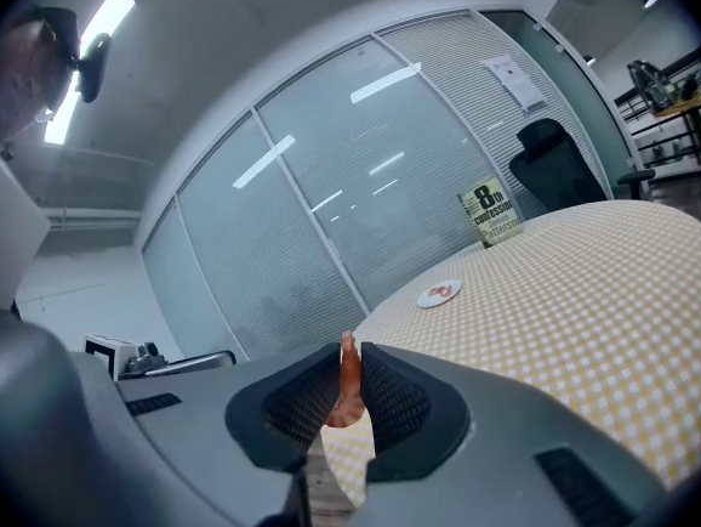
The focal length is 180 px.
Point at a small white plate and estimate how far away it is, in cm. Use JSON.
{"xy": [439, 295], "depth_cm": 54.3}
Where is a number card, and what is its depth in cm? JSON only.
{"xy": [491, 214], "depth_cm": 60.5}
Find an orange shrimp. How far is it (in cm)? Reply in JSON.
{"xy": [349, 401], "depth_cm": 9.6}
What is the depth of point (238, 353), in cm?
130.9
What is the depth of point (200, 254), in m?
1.296
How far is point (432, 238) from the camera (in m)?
0.974
